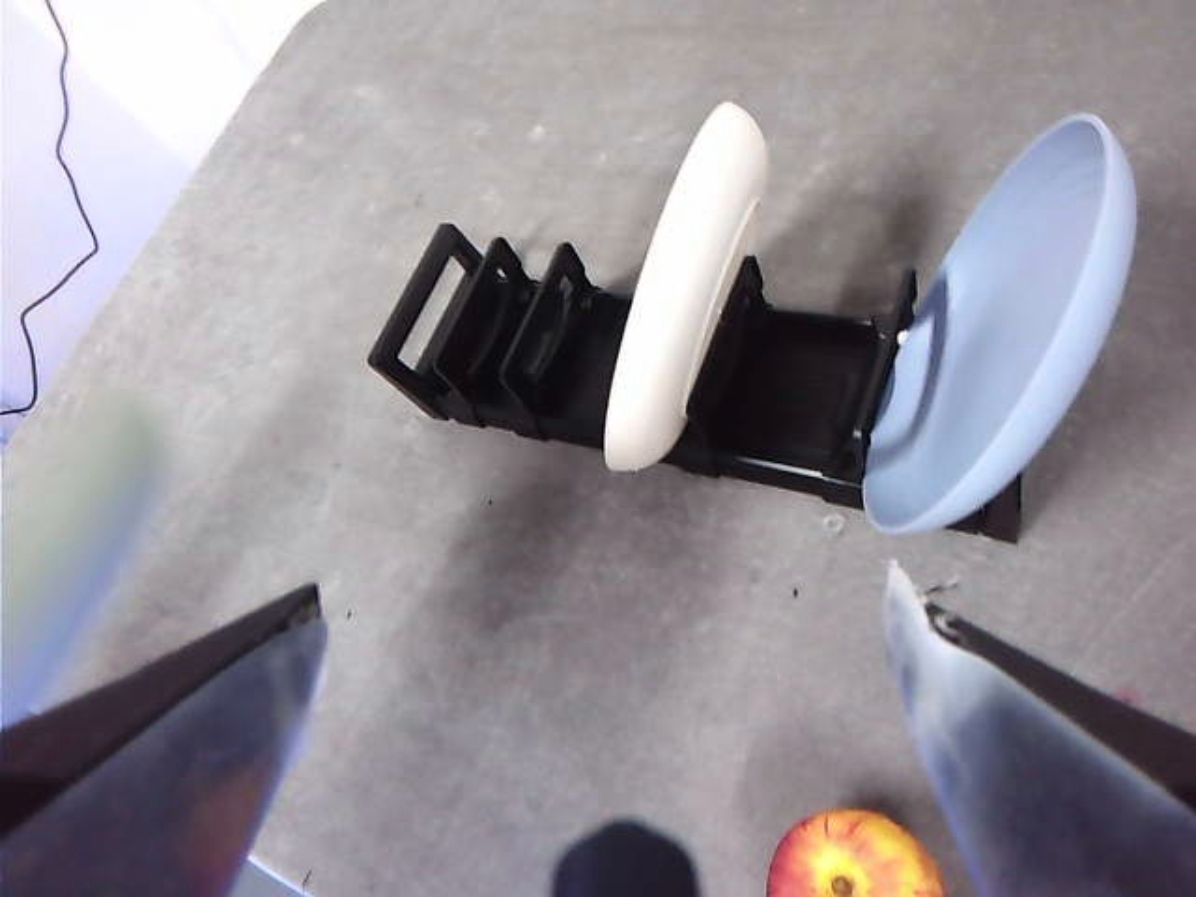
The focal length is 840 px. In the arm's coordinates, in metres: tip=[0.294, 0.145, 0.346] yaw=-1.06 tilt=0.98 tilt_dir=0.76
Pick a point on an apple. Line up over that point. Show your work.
Apple: pixel (854, 858)
Where the gripper would land: (833, 843)
Error right in the picture ≈ 0.007 m
Error up in the picture ≈ -0.005 m
Picture right, in the arm's axes = (cos(yaw), sin(yaw)) = (cos(-1.06), sin(-1.06)) = (0.489, -0.872)
Picture up, in the arm's axes = (-sin(yaw), cos(yaw)) = (0.872, 0.489)
Move = error right · picture right + error up · picture up = 0.007 · (0.489, -0.872) + (-0.005) · (0.872, 0.489) = (-0.001, -0.009) m
Goal = tip + move = (0.294, 0.145) + (-0.001, -0.009) = (0.293, 0.136) m
Length of the move = √((-0.001)² + (-0.009)²) = 0.009 m
Lined up to begin with (within 0.02 m)? 0.009 < 0.02, so yes
